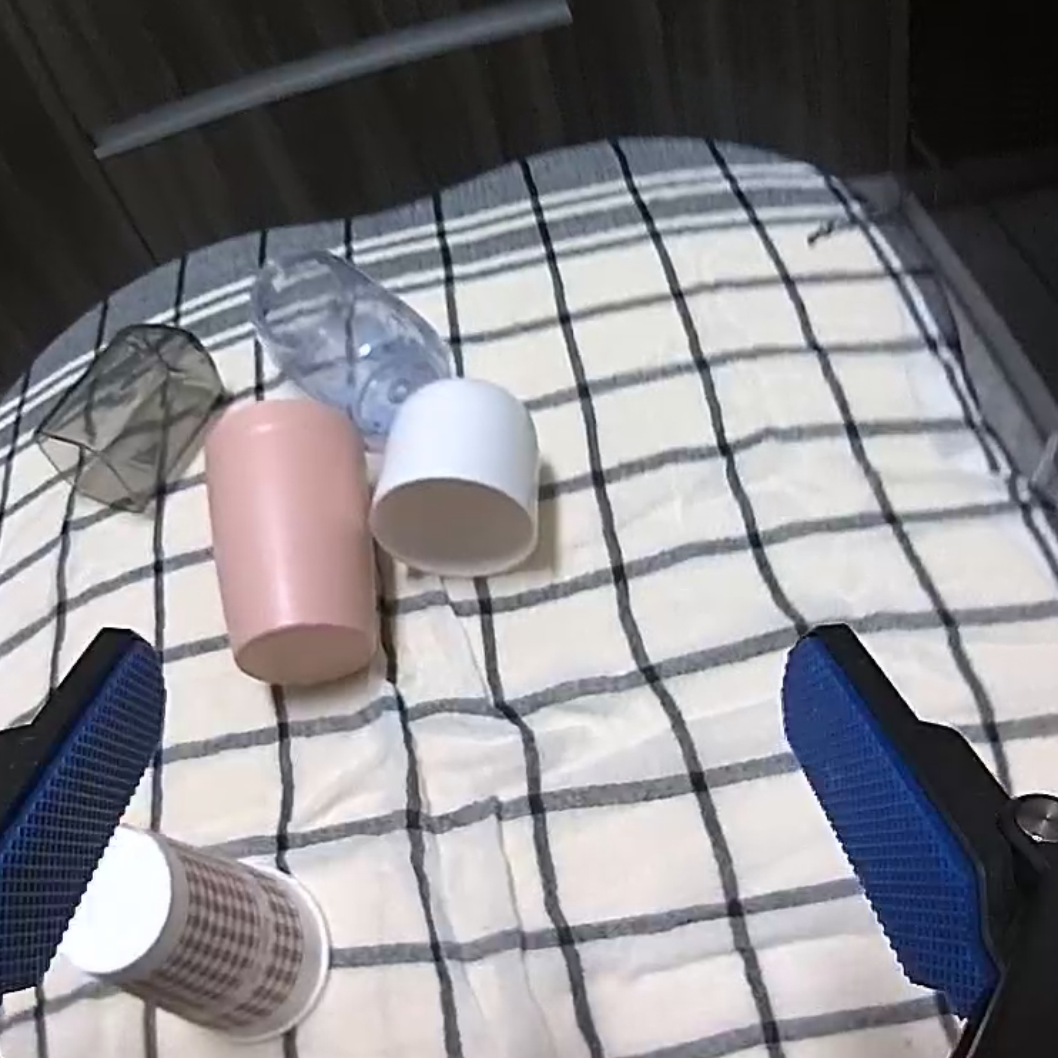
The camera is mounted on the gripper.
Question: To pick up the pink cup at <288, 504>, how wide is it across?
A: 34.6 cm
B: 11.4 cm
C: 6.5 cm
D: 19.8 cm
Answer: C

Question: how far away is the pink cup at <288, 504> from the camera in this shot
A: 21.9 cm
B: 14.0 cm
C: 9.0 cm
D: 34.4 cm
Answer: D

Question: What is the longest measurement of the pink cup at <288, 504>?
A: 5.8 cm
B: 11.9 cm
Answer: B

